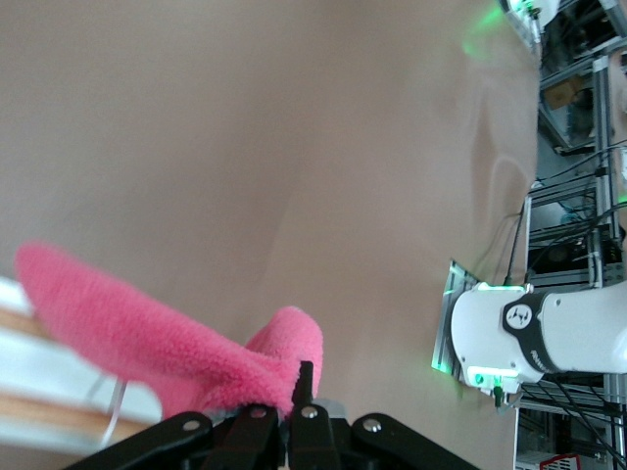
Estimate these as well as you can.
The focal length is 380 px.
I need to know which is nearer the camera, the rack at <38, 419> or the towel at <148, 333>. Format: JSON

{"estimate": "towel"}

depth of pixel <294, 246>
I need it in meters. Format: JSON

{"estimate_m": 0.487}

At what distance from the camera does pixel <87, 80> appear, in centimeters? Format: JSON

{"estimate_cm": 37.8}

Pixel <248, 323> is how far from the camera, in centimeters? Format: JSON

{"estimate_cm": 42.9}

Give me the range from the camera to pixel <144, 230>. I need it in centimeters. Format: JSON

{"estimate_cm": 38.2}

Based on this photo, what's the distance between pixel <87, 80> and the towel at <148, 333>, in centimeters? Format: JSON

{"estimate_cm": 33.2}

